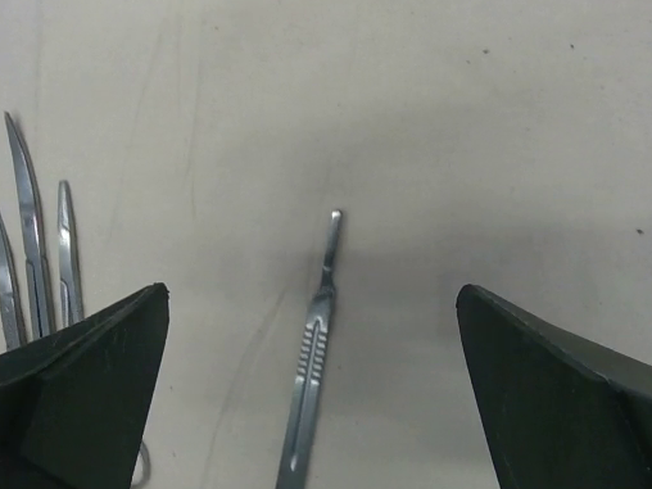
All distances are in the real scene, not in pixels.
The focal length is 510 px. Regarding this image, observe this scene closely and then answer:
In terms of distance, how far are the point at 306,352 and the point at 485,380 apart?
0.276 ft

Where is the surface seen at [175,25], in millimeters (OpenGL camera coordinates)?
(-59, 85, -193)

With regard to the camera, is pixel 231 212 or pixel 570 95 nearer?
pixel 570 95

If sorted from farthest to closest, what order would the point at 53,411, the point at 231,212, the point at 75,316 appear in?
the point at 75,316, the point at 231,212, the point at 53,411

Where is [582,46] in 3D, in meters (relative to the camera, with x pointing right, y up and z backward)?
(0.081, 0.062, -0.158)

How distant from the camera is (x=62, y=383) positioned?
0.286ft

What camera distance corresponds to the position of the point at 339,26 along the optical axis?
0.177 metres

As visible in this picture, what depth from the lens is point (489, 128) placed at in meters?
0.168

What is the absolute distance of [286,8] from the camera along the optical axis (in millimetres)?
181

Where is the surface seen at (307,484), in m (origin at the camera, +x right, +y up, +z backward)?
(-0.008, -0.096, -0.203)

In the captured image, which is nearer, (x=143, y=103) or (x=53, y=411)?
(x=53, y=411)

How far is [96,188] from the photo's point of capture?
0.694 feet

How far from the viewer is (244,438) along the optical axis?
0.208 meters

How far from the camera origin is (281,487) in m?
0.206

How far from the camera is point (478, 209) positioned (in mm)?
173

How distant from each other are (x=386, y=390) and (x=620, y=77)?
0.131 m

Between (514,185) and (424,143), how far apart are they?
0.033m

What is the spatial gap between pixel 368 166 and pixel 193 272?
8.3 cm

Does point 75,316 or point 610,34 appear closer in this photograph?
point 610,34

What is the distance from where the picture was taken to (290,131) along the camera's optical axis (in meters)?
0.186

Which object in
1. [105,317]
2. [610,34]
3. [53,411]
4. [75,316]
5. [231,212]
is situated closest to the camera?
[53,411]

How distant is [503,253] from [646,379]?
0.096 meters

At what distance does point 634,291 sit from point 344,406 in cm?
10.8
